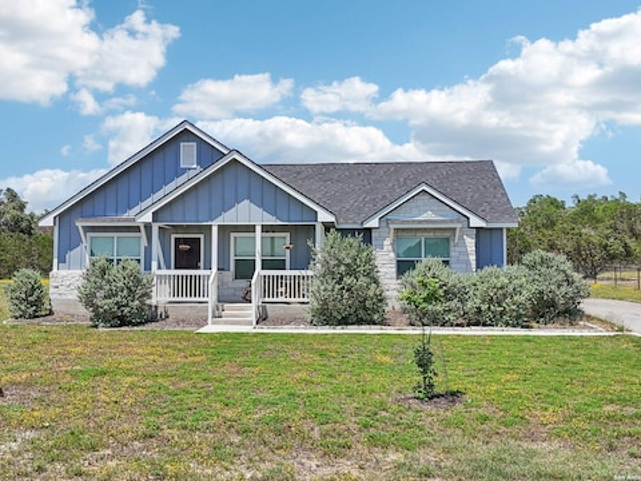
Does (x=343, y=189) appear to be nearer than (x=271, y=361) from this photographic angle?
No

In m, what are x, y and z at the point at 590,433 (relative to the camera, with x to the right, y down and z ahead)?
(2.96, 2.12, 6.36)

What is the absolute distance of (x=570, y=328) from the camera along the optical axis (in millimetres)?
14859

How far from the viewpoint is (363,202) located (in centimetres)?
1966

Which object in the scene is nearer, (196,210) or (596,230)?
(196,210)

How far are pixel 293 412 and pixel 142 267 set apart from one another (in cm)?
1196

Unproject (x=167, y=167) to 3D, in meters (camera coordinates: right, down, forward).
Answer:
(-5.18, -2.46, 18.60)

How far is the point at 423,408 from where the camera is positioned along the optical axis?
7.14m

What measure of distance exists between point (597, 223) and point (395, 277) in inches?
1740

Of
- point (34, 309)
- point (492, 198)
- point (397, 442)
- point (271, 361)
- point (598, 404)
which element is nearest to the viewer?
point (397, 442)

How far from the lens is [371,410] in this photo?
22.9ft

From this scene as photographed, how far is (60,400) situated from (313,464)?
12.9 ft

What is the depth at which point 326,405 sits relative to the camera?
23.4 ft

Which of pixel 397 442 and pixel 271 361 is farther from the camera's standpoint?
pixel 271 361

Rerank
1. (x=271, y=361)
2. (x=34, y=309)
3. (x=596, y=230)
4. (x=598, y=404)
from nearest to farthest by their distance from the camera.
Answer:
(x=598, y=404) < (x=271, y=361) < (x=34, y=309) < (x=596, y=230)

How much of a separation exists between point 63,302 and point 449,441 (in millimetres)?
15101

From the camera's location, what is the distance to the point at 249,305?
16425 millimetres

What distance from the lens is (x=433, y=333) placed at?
13.6 m

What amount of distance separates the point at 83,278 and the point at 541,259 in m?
13.1

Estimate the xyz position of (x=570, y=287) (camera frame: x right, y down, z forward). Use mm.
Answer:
(6853, 1302, 15859)

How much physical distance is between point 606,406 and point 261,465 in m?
4.72

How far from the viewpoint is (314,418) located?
662 cm

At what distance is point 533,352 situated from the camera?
1120cm
